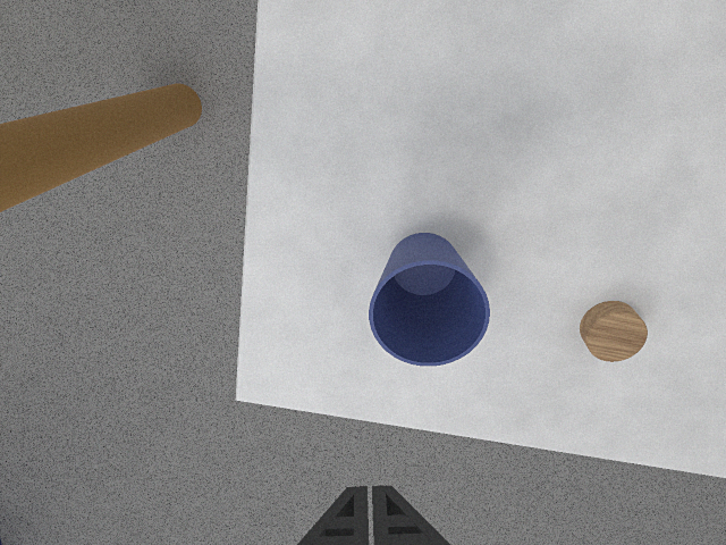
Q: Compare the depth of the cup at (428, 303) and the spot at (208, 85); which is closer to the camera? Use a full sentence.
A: Comparing how far the cup at (428, 303) and the spot at (208, 85) are from the camera, the nearer is the cup at (428, 303).
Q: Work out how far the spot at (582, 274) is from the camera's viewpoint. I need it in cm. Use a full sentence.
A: The spot at (582, 274) sits 44.9cm from the camera.
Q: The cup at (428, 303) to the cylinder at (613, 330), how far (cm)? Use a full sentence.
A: The distance separating the cup at (428, 303) and the cylinder at (613, 330) is roughly 15.6cm.
